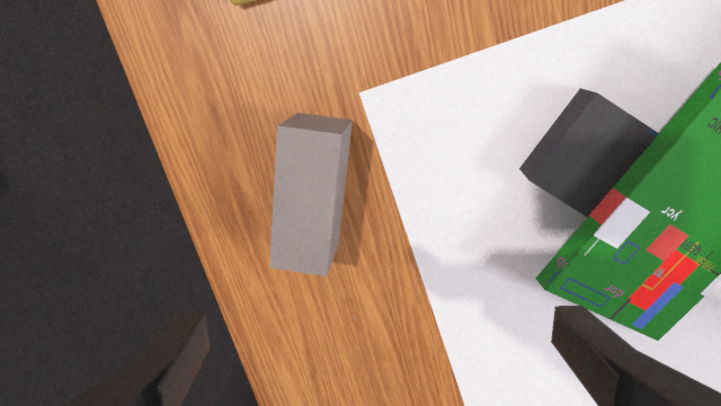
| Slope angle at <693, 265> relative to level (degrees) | 18 |
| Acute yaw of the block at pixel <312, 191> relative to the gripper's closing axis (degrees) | 83 |
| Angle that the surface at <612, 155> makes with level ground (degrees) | 0 |
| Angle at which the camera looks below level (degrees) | 70 |
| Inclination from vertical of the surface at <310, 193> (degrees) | 90 |
